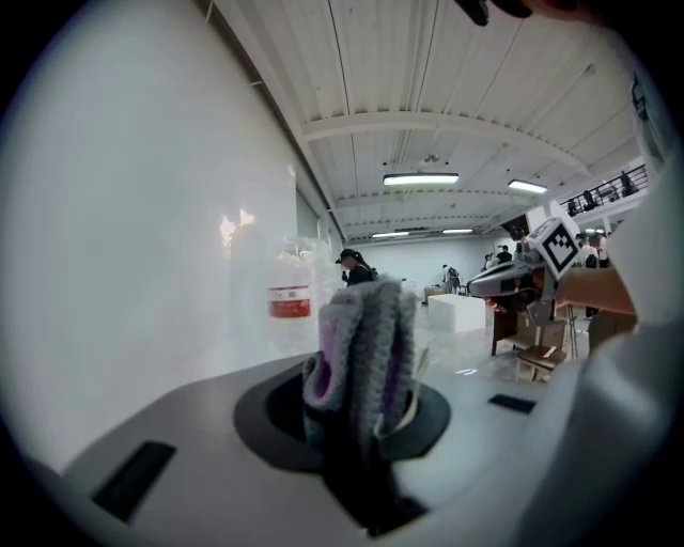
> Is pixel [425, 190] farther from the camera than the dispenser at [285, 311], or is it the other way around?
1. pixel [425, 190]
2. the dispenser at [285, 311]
1.
